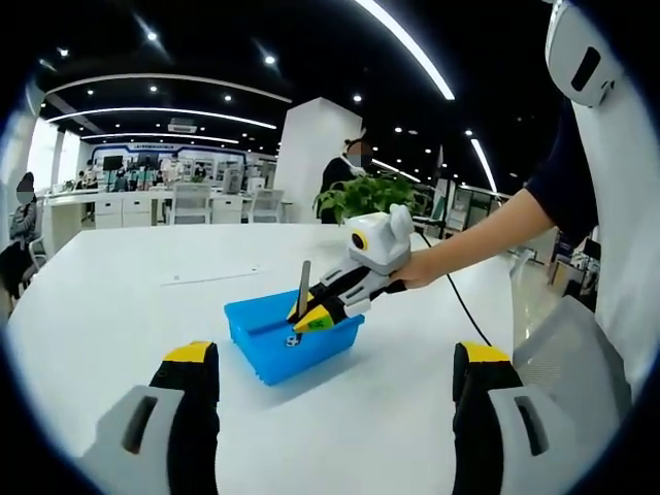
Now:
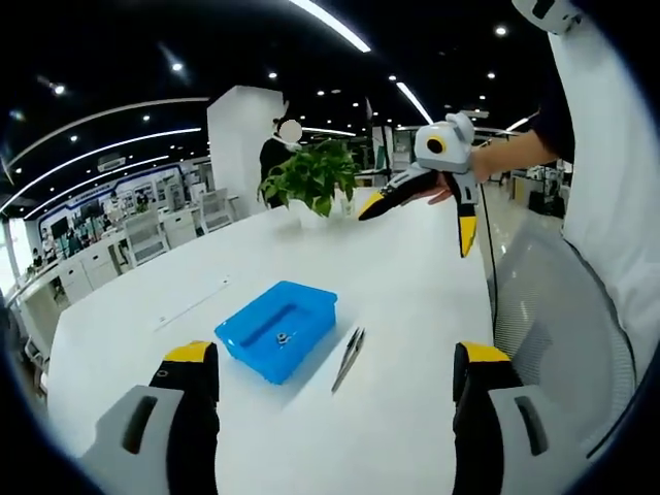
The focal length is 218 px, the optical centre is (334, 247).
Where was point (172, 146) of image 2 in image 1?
[244, 135]
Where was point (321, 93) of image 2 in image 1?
[398, 130]
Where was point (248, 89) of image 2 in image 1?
[330, 104]
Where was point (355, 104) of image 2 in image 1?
[427, 150]
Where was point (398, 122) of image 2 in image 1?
[463, 179]
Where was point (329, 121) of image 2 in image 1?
[399, 160]
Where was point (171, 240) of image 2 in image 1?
[215, 218]
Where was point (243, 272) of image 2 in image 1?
[275, 268]
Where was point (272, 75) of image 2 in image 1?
[357, 99]
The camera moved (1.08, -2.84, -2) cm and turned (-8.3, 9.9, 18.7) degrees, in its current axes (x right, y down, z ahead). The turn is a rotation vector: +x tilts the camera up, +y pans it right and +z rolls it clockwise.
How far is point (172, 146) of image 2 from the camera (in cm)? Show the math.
Match in image 1: (244, 135)
Lens distortion: too large to triangulate
Estimated depth ≈ 400.4 cm
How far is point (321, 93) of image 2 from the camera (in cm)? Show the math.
Match in image 1: (398, 130)
Lens distortion: too large to triangulate
Estimated depth ≈ 366.4 cm
